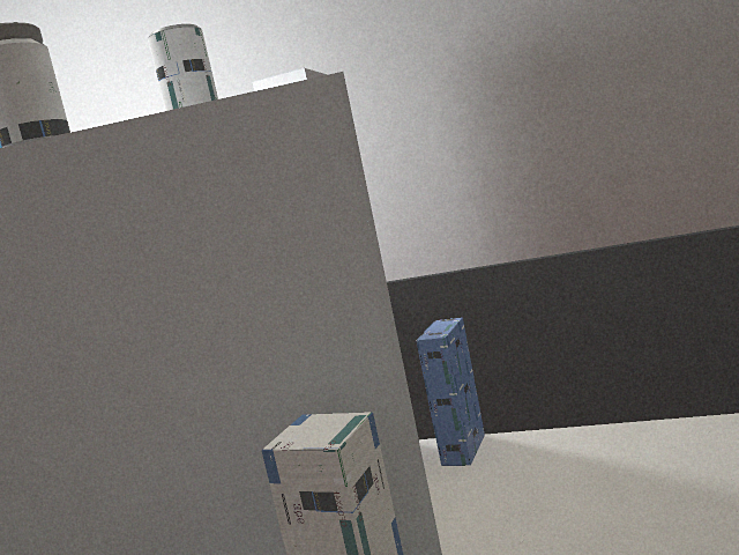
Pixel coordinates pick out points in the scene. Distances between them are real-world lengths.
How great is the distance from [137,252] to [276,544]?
319mm

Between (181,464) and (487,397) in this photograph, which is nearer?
(181,464)

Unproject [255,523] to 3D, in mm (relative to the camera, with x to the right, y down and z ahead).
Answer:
(-114, 245, 658)

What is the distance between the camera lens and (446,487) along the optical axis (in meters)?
0.834

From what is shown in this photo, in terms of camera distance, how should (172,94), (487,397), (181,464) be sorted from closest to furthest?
1. (181,464)
2. (172,94)
3. (487,397)

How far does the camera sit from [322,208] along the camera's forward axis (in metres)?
0.610

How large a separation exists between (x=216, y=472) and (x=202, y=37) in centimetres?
50.5

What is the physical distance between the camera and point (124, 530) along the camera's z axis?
658 millimetres

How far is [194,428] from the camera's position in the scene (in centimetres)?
64.2

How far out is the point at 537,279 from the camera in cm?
125.5

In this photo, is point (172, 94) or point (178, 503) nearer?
point (178, 503)

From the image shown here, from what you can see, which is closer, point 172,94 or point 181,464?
point 181,464

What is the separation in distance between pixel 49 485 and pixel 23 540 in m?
0.067

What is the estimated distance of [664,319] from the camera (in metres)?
1.217

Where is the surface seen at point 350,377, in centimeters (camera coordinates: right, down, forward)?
(-1.9, 9.6, 63.5)

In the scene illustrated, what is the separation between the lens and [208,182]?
0.605 m

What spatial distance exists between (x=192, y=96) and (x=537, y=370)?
0.836m

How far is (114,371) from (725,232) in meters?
1.023

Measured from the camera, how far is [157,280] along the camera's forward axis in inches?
24.35

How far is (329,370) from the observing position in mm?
634

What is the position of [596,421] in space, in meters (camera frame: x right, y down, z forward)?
(0.432, 0.274, 1.283)

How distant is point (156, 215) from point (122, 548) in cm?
33.9

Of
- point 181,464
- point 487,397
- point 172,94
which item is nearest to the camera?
point 181,464
